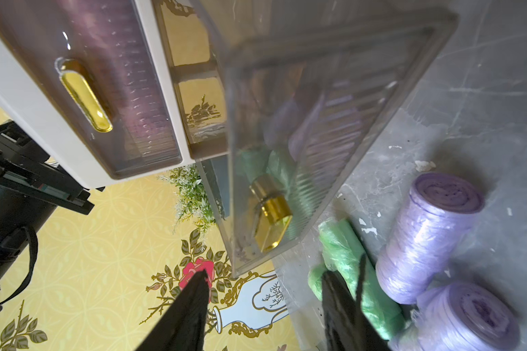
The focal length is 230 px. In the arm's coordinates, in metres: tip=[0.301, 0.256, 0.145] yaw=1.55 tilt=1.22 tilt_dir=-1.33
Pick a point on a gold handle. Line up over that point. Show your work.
Gold handle: at (74, 76)
Spot straight below the gripper: (453, 203)
Error right in the image: about -0.128 m
Error up in the image: about 0.042 m
Image right, in the arm's axes = (cos(yaw), sin(yaw)) = (cos(1.55), sin(1.55)) = (0.021, 1.000)
Image up, in the arm's axes = (-sin(yaw), cos(yaw)) = (-1.000, 0.021)
Move = error right * image right + error up * image up = -0.128 * (0.021, 1.000) + 0.042 * (-1.000, 0.021) = (-0.045, -0.127) m
Goal = tip + move = (0.301, 0.256) + (-0.045, -0.127) = (0.256, 0.129) m
Distance to move = sqrt((-0.045)^2 + (-0.127)^2) = 0.135 m
Lined up already (within 0.02 m)? 0.135 >= 0.02, so no
